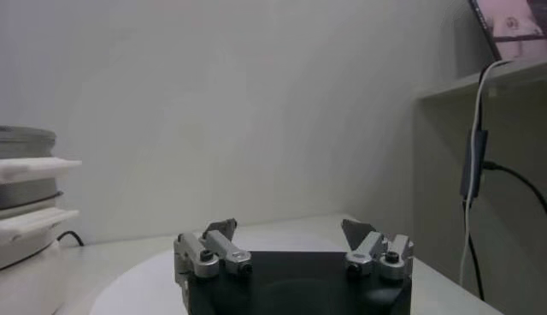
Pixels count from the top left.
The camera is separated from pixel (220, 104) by 25 inches.
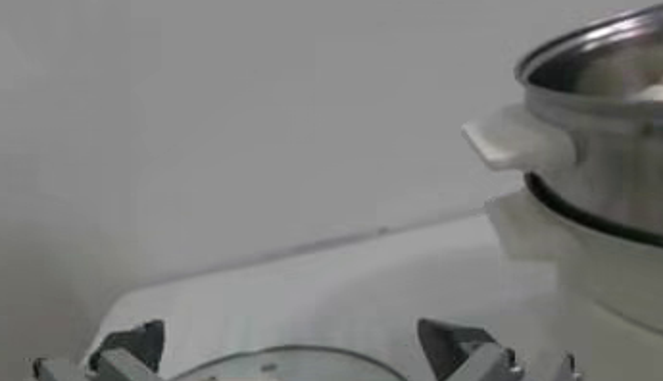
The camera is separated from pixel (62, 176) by 29 inches.
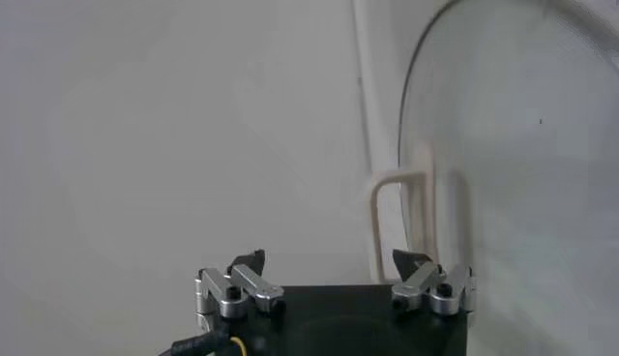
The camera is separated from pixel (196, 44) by 21 inches.
